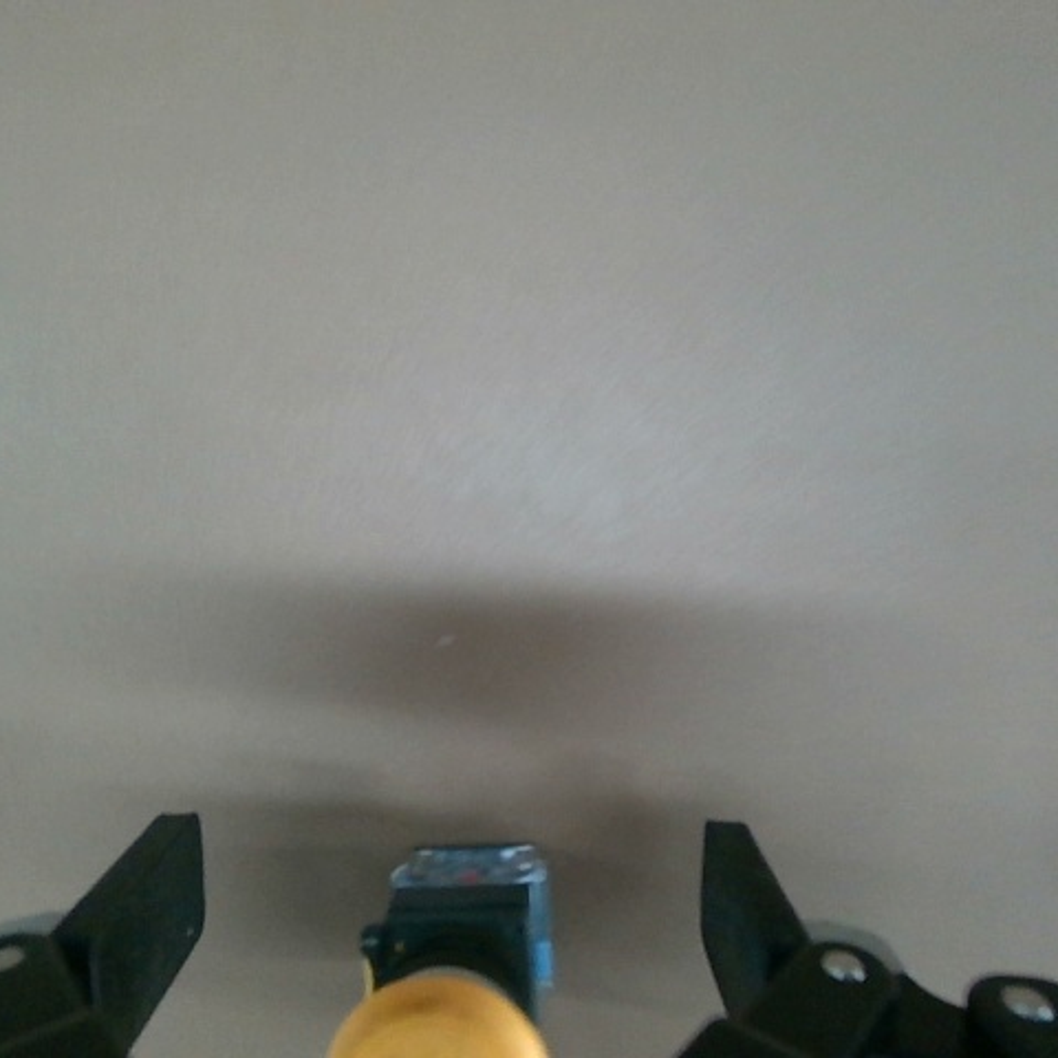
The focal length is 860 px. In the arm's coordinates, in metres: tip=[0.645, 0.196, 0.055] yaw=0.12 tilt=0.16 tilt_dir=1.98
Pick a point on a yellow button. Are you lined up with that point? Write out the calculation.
Yellow button: pixel (441, 1023)
Going straight down, the gripper lands at: (484, 771)
Offset right in the picture: about -0.002 m
Offset up in the picture: about -0.026 m
Picture right, in the arm's axes = (cos(yaw), sin(yaw)) = (cos(0.12), sin(0.12)) = (0.993, 0.120)
Picture up, in the arm's axes = (-sin(yaw), cos(yaw)) = (-0.120, 0.993)
Move = offset right * picture right + offset up * picture up = -0.002 * (0.993, 0.120) + (-0.026) * (-0.120, 0.993) = (0.001, -0.026) m
Target = tip + move = (0.645, 0.196) + (0.001, -0.026) = (0.646, 0.170) m
Distance to move = sqrt(0.001^2 + (-0.026)^2) = 0.026 m
Lined up (within 0.02 m)? 0.026 >= 0.02, so no
